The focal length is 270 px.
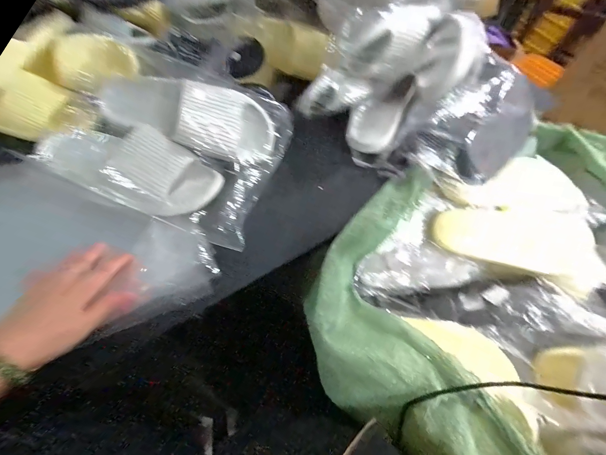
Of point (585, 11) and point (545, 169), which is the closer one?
point (545, 169)

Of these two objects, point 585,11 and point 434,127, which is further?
point 585,11

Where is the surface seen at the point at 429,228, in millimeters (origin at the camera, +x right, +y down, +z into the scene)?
(247, 2, 527)

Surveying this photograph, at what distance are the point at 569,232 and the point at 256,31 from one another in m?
0.717

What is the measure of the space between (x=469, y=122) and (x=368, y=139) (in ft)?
0.575

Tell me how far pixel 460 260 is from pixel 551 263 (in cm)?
16.2

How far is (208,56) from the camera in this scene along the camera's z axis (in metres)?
0.499

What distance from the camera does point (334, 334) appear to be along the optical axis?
385mm

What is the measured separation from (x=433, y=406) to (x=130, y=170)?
0.529 m

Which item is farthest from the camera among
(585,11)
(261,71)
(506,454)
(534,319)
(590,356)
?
(585,11)

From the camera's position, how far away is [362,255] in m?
0.453

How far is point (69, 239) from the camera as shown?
0.522 m

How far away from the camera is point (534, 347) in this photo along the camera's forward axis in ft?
1.374

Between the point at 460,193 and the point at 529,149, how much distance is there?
16.6cm

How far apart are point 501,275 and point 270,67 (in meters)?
0.615

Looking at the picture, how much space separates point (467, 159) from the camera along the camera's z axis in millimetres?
453

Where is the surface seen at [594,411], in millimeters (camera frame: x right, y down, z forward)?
(373, 235, 345)

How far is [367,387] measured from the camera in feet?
1.185

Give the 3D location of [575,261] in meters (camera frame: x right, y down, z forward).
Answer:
(0.501, 0.062, 0.497)

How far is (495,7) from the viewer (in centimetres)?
181.9

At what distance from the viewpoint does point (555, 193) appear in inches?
21.38

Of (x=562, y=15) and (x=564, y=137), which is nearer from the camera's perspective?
(x=564, y=137)

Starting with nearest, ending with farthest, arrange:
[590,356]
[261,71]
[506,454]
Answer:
[506,454], [590,356], [261,71]
